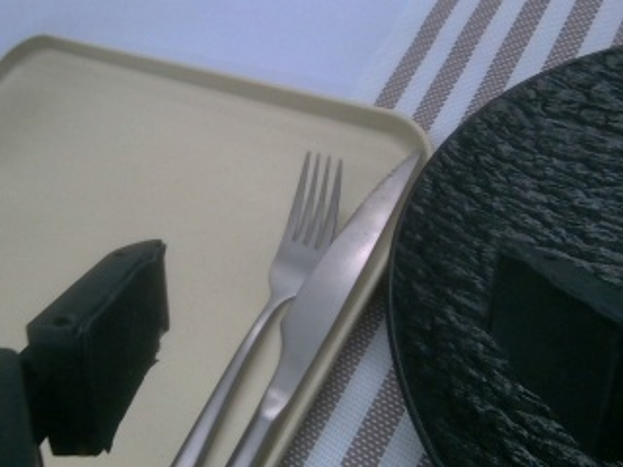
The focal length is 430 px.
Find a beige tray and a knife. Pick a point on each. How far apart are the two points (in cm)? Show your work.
Beige tray: pixel (104, 150), depth ≈ 27.3 cm
Knife: pixel (310, 320), depth ≈ 17.4 cm
Gap across the image ≈ 15.6 cm
Depth gap = 27.3 − 17.4 = 9.9 cm
Distance = √(gap across the image² + depth gap²) = √(15.6² + 9.9²) = 18.5 cm
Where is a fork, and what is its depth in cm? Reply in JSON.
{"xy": [312, 218], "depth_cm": 19.9}
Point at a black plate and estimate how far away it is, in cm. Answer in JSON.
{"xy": [565, 172], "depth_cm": 15.8}
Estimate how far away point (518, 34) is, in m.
0.21
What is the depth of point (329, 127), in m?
0.22
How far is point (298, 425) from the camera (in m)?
0.16
